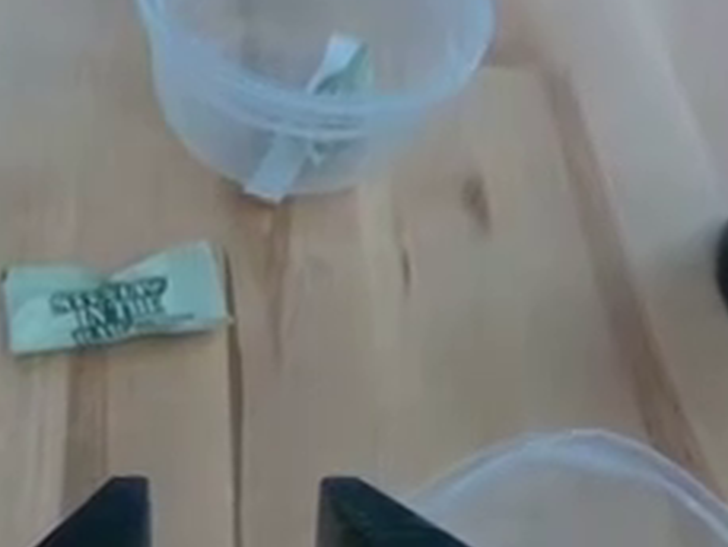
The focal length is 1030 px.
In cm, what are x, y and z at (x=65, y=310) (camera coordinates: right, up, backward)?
(-8.2, -1.0, -27.5)

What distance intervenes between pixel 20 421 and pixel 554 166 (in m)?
0.203

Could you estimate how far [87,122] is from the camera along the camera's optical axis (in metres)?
0.326

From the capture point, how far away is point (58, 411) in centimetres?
25.9

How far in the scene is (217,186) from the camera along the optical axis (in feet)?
1.065

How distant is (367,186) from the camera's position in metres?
0.342

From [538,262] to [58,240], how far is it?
0.149m

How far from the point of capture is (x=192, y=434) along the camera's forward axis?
10.51 inches

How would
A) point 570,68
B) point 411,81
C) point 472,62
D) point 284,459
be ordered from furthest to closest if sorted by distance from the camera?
1. point 570,68
2. point 411,81
3. point 472,62
4. point 284,459

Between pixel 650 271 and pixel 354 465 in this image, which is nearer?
pixel 354 465

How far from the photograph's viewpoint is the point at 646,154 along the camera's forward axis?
38.9cm

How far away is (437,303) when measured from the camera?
319 mm

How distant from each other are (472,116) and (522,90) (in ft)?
0.089

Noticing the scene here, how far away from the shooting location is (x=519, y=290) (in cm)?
33.2

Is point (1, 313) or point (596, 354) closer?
point (1, 313)

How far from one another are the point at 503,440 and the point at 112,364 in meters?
0.109

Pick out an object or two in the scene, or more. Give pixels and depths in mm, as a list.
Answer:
- packet [338,68]: 365 mm

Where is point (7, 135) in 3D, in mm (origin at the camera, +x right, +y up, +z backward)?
(-111, 44, -314)
